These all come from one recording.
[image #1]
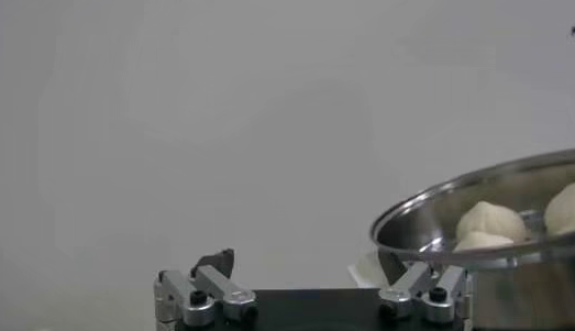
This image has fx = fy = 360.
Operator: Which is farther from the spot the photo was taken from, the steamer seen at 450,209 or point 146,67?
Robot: Point 146,67, by depth.
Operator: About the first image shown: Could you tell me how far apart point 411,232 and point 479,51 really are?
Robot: The distance is about 0.400 m.
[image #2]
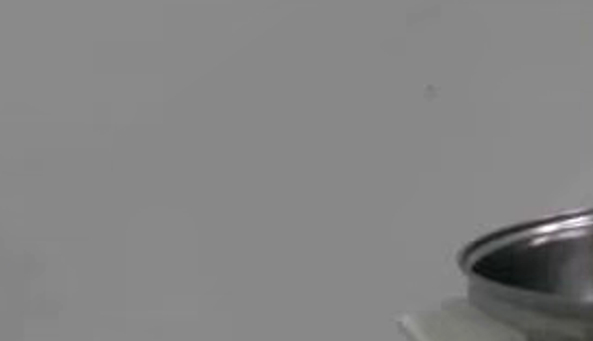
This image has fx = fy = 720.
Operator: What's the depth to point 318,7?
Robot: It's roughly 0.676 m from the lens.
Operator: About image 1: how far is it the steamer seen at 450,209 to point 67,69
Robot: It's about 0.698 m.
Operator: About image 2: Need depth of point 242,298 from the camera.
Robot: 0.689 m, roughly.
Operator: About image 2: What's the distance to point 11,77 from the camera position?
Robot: It's 0.663 m away.
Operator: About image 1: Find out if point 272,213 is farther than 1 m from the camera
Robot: no
